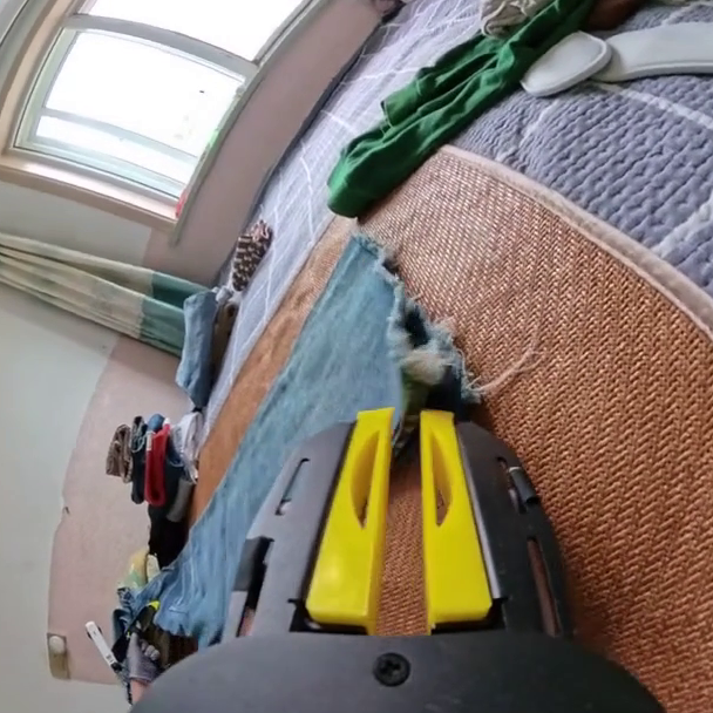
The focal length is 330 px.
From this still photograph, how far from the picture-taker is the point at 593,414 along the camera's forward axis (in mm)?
139

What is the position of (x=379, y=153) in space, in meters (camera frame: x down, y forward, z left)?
(-0.288, 0.427, -0.021)

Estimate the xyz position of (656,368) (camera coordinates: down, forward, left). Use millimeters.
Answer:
(-1, 117, -144)

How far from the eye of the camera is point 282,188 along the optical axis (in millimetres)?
1544

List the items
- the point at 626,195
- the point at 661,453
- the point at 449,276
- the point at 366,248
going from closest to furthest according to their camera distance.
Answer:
1. the point at 661,453
2. the point at 626,195
3. the point at 449,276
4. the point at 366,248

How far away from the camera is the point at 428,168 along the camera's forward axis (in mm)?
384

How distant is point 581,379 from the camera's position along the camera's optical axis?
152 mm

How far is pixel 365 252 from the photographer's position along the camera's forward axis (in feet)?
1.407

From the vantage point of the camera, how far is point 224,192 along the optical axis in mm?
2135

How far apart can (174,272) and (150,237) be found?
0.338 meters

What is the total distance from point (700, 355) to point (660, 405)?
0.104 ft

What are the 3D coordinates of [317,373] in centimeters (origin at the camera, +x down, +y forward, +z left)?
(2.1, 42.9, 5.1)

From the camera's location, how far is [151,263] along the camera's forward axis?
7.607ft

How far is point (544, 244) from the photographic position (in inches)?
8.04

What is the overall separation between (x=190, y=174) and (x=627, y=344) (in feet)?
9.725

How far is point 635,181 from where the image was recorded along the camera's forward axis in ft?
0.507

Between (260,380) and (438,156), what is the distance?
0.514 metres

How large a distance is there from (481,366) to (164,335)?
8.947ft

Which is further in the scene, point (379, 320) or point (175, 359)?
point (175, 359)

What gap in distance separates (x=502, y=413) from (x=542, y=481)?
0.052 metres

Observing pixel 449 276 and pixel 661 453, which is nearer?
pixel 661 453

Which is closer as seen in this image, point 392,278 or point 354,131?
point 392,278

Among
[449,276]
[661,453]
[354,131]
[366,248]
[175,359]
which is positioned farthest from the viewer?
[175,359]
